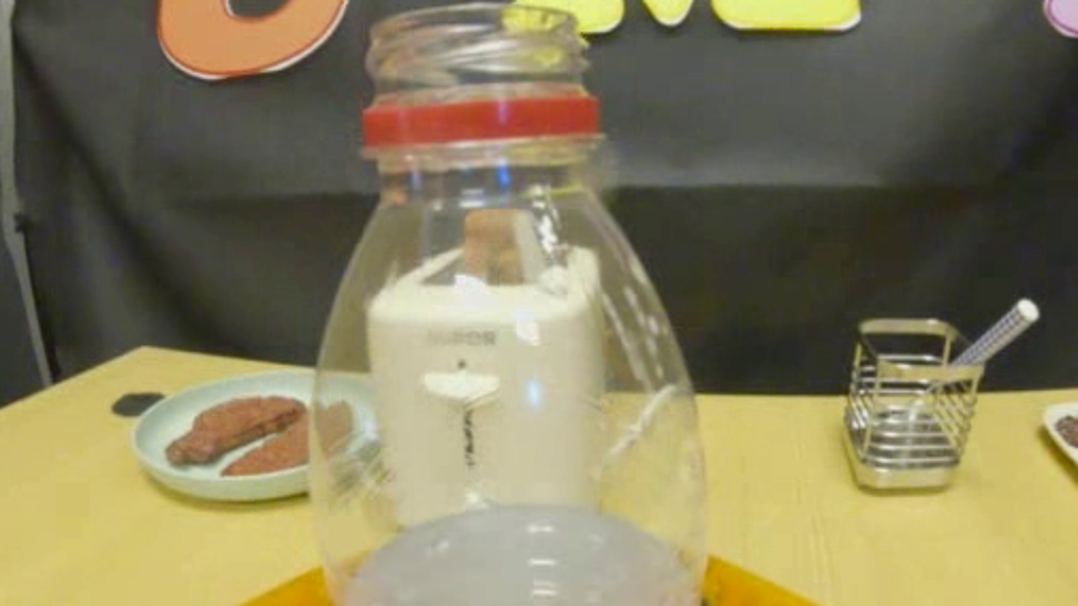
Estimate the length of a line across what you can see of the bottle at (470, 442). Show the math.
Real size ≈ 5.7 cm
Endpoints: (313, 447), (697, 436)
Size in pixels = sqrt((697 - 313)^2 + (447 - 436)^2) = 384 px
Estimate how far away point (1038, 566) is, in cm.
26.2
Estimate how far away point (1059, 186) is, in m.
0.53
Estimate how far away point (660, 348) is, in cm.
10.0
